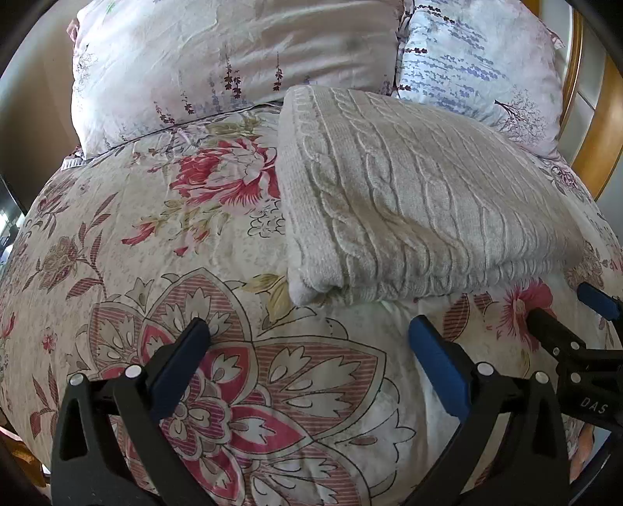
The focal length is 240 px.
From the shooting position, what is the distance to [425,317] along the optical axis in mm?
102

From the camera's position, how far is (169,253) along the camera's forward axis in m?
0.140

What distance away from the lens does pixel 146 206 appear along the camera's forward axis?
0.171m

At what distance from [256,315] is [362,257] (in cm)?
6.0

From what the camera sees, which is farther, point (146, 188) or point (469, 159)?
point (146, 188)

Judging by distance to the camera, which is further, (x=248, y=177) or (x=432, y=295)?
(x=248, y=177)

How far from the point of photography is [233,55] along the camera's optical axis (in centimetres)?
19.4

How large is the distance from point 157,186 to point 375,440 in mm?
250

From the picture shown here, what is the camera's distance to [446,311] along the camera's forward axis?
11.6cm

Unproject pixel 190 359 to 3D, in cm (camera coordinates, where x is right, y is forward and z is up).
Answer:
(-5.1, 8.5, -4.5)

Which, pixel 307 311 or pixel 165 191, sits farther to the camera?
pixel 165 191

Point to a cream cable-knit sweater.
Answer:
(409,195)

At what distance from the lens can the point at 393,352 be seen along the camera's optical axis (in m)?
0.103

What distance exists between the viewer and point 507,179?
125mm

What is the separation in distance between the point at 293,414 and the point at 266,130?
261 mm

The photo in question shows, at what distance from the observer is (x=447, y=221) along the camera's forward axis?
0.109m

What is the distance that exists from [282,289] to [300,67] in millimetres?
267

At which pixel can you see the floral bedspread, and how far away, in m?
[156,241], 0.147 m

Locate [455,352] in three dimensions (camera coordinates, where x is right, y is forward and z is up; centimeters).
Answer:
(5.6, 7.4, -3.8)
